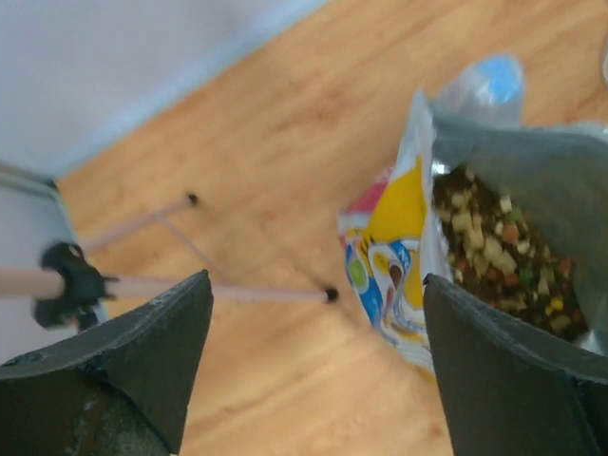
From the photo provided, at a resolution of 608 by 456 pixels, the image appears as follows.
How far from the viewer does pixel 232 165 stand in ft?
2.008

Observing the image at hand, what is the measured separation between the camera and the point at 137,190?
64.9 centimetres

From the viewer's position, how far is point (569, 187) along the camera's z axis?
29.1 centimetres

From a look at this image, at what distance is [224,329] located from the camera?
57.8cm

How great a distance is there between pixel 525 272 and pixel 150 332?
0.380 m

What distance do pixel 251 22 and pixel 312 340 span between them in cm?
47.3

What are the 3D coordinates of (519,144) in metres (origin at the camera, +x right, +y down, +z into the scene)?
(0.147, -0.057, 0.274)

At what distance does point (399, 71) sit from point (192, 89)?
319 mm

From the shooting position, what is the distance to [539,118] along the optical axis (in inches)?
20.11

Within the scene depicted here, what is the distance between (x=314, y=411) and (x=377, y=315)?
0.223 meters

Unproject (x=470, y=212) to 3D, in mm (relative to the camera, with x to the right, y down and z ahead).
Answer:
(164, -15, 397)

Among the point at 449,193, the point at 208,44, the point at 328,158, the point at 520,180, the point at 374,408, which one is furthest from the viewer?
the point at 208,44

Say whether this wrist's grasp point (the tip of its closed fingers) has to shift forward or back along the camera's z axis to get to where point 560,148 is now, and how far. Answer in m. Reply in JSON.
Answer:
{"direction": "forward", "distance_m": 0.112}

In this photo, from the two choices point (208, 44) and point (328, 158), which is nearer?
point (328, 158)

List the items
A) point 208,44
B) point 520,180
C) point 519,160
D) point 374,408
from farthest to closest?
point 208,44 > point 374,408 > point 520,180 > point 519,160

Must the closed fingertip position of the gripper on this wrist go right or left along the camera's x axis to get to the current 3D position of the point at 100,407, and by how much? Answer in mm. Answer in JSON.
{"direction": "left", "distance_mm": 41}

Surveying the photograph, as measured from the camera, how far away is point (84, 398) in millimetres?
68

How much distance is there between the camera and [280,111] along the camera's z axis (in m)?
0.606

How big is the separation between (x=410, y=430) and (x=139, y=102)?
0.611m

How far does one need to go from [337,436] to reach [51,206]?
571 mm

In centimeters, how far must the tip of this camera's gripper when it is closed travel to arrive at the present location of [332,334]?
40.8

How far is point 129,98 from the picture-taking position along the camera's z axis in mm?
635

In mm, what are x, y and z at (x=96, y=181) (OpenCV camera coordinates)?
(-333, -74, 671)

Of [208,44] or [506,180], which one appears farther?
[208,44]

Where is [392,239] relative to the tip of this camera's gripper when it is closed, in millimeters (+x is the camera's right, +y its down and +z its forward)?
(66, -10, 174)

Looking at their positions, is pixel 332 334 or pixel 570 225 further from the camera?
pixel 332 334

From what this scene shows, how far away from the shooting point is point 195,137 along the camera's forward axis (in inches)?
25.06
